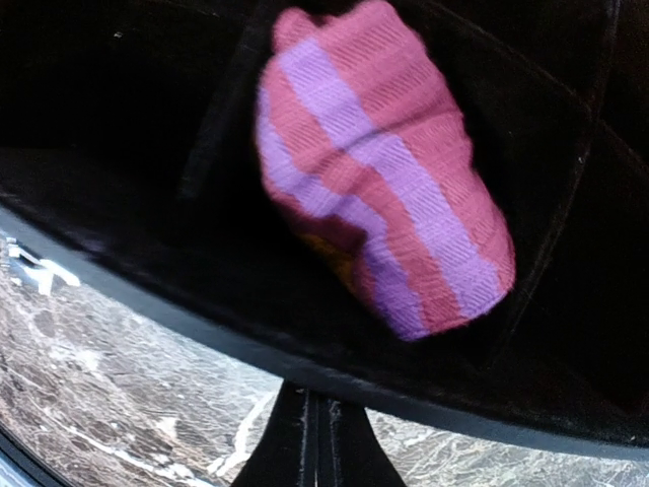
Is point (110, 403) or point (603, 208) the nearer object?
point (603, 208)

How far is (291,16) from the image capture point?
0.220 feet

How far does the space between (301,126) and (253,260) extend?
0.125 feet

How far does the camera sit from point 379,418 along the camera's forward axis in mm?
147

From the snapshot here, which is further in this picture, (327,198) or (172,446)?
(172,446)

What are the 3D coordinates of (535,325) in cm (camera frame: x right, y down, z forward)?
(10.2, 3.7, 13.6)

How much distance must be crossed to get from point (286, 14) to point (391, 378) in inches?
3.18

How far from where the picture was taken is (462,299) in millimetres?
77

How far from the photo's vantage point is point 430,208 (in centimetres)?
7.5

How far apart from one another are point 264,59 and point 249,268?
0.164ft

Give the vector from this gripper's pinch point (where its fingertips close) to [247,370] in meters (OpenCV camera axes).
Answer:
(-0.030, 0.025, 0.062)

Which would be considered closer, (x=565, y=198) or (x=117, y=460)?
(x=565, y=198)

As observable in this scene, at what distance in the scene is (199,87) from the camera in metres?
0.12

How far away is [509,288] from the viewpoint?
0.08 metres

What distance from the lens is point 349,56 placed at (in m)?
0.06

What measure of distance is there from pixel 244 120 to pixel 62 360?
0.542 ft

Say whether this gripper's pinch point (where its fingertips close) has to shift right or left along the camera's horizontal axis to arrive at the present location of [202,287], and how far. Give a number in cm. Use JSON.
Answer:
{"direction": "left", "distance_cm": 2.3}

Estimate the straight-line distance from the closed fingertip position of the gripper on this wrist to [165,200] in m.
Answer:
0.07

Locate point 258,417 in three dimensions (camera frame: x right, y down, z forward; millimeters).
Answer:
(-26, 81, 148)

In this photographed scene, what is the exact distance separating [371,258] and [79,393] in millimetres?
176

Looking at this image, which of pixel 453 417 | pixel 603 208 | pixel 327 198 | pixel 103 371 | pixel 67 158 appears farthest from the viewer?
pixel 103 371

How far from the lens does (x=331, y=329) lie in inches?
2.79

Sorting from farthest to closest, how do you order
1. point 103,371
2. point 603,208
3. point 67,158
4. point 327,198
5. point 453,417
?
point 103,371
point 603,208
point 67,158
point 327,198
point 453,417

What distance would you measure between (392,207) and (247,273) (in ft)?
0.12

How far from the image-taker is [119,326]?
14.1 cm

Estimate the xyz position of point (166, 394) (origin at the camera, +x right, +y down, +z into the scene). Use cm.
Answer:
(-7.1, 7.2, 14.7)

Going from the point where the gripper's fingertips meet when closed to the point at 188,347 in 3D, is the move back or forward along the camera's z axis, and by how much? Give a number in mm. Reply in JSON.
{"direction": "forward", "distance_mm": 61}
